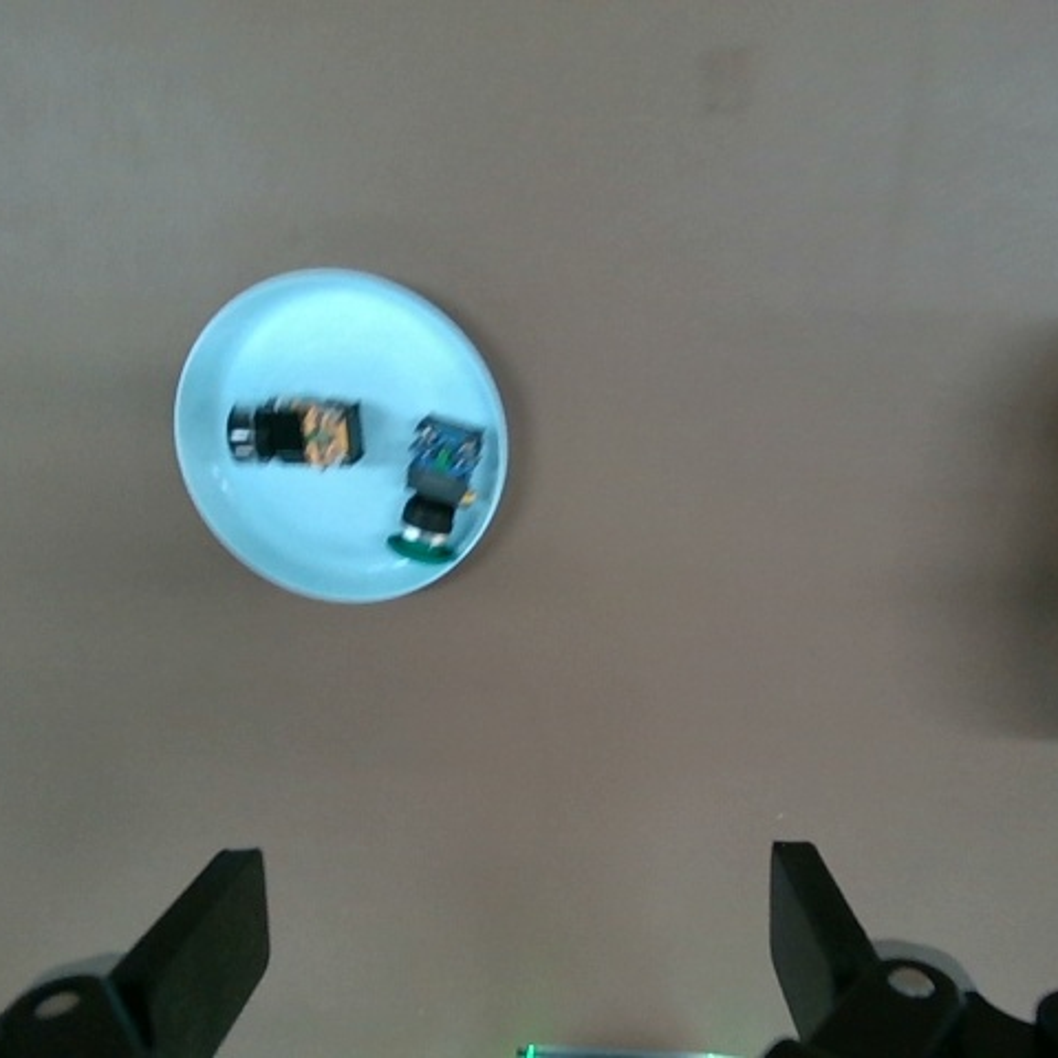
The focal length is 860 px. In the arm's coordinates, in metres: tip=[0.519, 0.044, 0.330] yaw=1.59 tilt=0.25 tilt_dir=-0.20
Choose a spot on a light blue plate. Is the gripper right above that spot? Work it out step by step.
Light blue plate: pixel (322, 331)
Where the gripper would land: (591, 453)
Offset right in the picture ≈ -0.146 m
Offset up in the picture ≈ 0.070 m
Picture right, in the arm's axes = (cos(yaw), sin(yaw)) = (cos(1.59), sin(1.59)) = (-0.019, 1.000)
Picture up, in the arm's axes = (-sin(yaw), cos(yaw)) = (-1.000, -0.019)
Move = offset right · picture right + offset up · picture up = -0.146 · (-0.019, 1.000) + 0.070 · (-1.000, -0.019) = (-0.067, -0.147) m
Target = tip + move = (0.519, 0.044) + (-0.067, -0.147) = (0.452, -0.103) m
Distance to move = √((-0.067)² + (-0.147)²) = 0.162 m
Lined up (within 0.02 m)? 0.162 ≥ 0.02, so no
